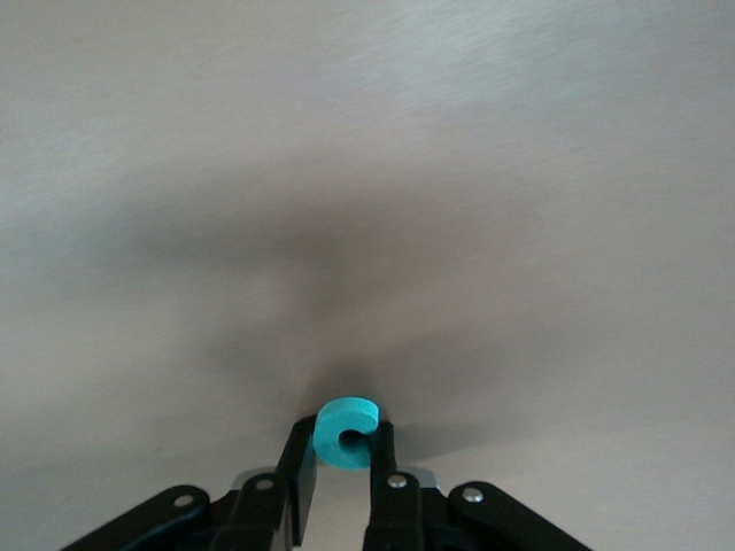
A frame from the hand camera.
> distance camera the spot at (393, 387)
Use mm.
150
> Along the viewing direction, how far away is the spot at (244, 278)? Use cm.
13.8
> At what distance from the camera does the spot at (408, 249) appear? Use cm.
13.5
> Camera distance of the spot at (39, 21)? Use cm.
11.6
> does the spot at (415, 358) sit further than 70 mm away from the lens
Yes
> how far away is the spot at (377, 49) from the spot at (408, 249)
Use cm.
5.5
